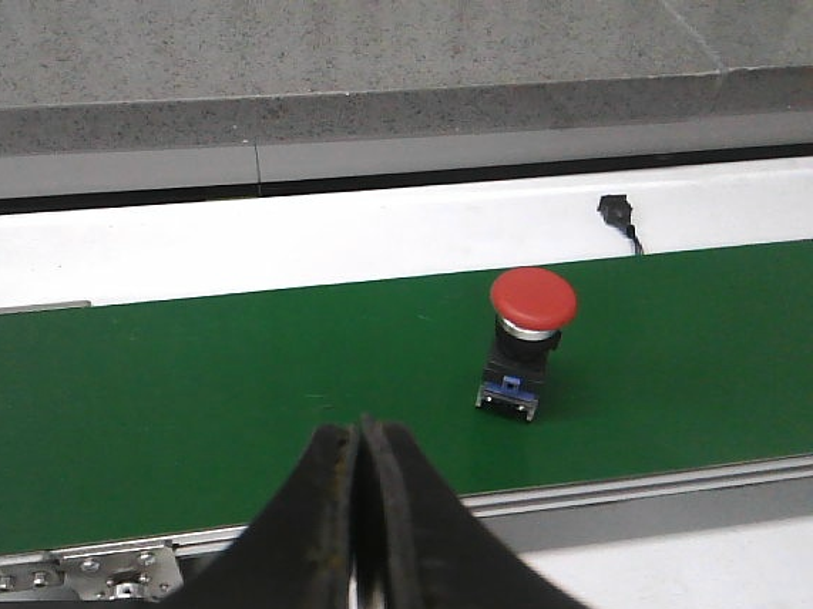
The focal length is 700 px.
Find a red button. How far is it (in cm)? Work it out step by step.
Position in the image: (533, 298)
Endpoints: (491, 299), (575, 299)
Size in pixels = 575 - 491 = 84 px
Physical size: about 3.7 cm
Depth = focal length * physical size / size in pixels = 700 * 3.7 / 84 = 30.8 cm
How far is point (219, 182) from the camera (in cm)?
58.6
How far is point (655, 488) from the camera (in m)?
0.346
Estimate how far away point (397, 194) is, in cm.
59.5
